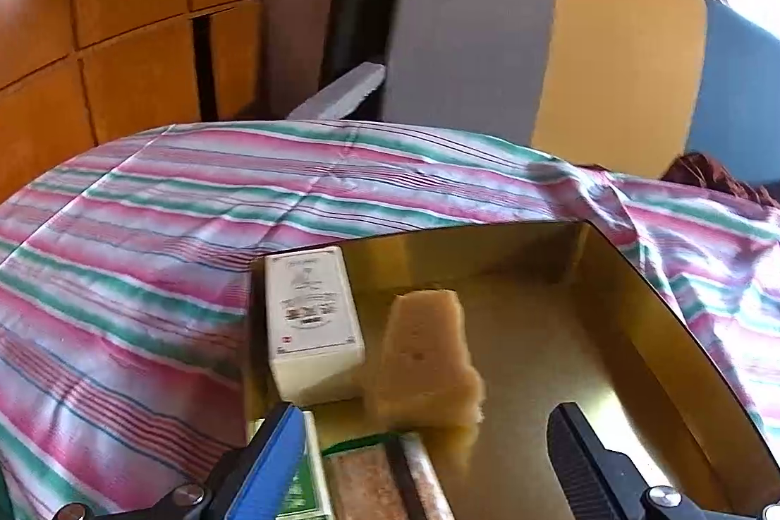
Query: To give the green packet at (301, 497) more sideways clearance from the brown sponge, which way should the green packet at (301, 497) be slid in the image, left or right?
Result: left
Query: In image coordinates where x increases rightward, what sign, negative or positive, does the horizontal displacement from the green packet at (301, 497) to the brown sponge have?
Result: positive
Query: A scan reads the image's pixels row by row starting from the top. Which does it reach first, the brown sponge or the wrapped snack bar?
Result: the brown sponge
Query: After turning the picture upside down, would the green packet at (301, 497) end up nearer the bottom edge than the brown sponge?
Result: no
